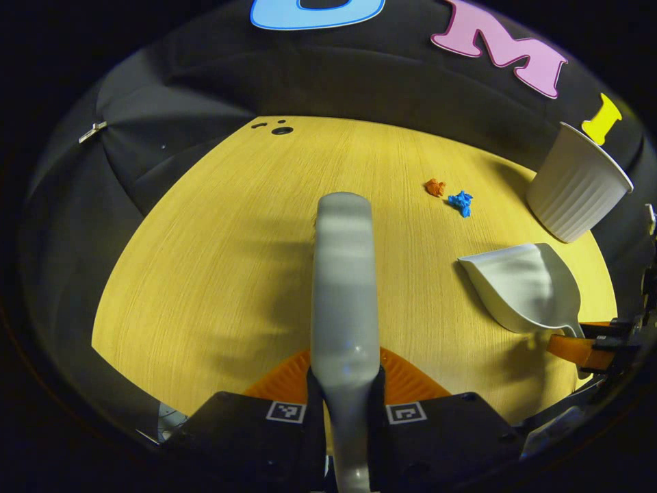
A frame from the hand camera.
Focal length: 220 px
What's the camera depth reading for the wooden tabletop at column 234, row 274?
Approximately 0.234 m.

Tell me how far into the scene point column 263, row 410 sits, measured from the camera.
Approximately 0.061 m.

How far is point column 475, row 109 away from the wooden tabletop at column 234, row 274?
Approximately 0.682 m.

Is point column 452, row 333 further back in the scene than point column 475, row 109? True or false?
False.

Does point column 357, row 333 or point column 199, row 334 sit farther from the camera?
Point column 199, row 334.

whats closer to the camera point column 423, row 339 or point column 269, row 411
Point column 269, row 411.

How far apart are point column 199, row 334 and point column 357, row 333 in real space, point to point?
Approximately 0.185 m.

